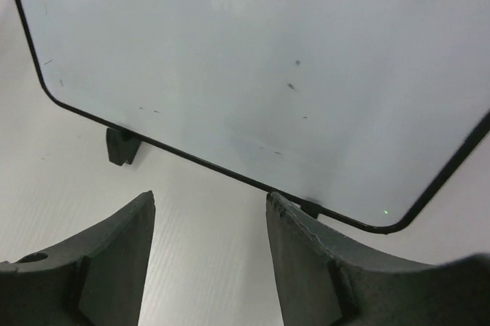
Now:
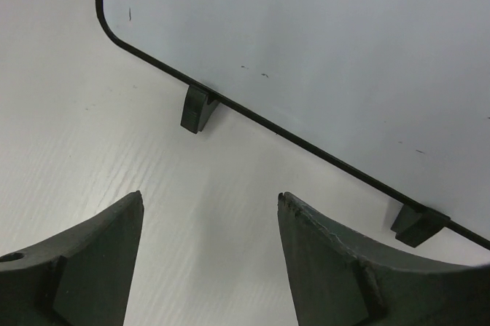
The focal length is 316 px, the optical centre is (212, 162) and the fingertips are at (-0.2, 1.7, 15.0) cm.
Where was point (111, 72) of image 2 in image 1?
[59, 128]
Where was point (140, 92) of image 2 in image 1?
[81, 141]
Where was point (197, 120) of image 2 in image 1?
[118, 154]
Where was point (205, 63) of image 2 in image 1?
[120, 106]
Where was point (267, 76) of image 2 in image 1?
[161, 112]
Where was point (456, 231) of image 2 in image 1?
[329, 215]
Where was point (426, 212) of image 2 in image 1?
[302, 203]
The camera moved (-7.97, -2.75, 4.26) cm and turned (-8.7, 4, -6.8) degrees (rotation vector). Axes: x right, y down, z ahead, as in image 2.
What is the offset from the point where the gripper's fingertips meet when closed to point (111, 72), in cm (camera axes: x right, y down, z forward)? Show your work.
Match in image 1: (59, 128)
Lens distortion: small
With the camera's turn undone = (59, 128) rotated by (8.7, -4, 6.8) degrees = (33, 55)
Shift in x = 33 − 111 = -78 px
Pixels from centre = 33 − 212 = -179 px
Depth = (focal length × move right − pixels from centre × move ahead) / shift = (316 × (-7.97) − (-179) × 4.26) / (-78) = (-2518.52 − (-762.54)) / (-78) = -1755.98 / (-78) = 22.5 cm
Right of the camera = (x − centre x) × depth / focal length = (111 − 212) × 22.5 / 316 = -7.2 cm
Down from the camera = (y − centre y) × depth / focal length = (72 − 162) × 22.5 / 316 = -6.4 cm
Offset = (right, down, depth) − fingertips = (-7.2, -6.4, 22.5) − (-0.2, 1.7, 15.0) = (-7.0, -8.1, 7.5) cm
Between the fingers? no
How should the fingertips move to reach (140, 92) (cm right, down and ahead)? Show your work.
Match in image 1: (81, 141)
Lens distortion: small
With the camera's turn undone = (81, 141) rotated by (8.7, -4, 6.8) degrees = (57, 73)
Shift in x = 57 − 140 = -83 px
Pixels from centre = 57 − 212 = -155 px
Depth = (focal length × move right − pixels from centre × move ahead) / shift = (316 × (-7.97) − (-155) × 4.26) / (-83) = (-2518.52 − (-660.3)) / (-83) = -1858.22 / (-83) = 22.4 cm
Right of the camera = (x − centre x) × depth / focal length = (140 − 212) × 22.4 / 316 = -5.1 cm
Down from the camera = (y − centre y) × depth / focal length = (92 − 162) × 22.4 / 316 = -5.0 cm
Offset = (right, down, depth) − fingertips = (-5.1, -5.0, 22.4) − (-0.2, 1.7, 15.0) = (-4.9, -6.7, 7.4) cm
Between the fingers? no
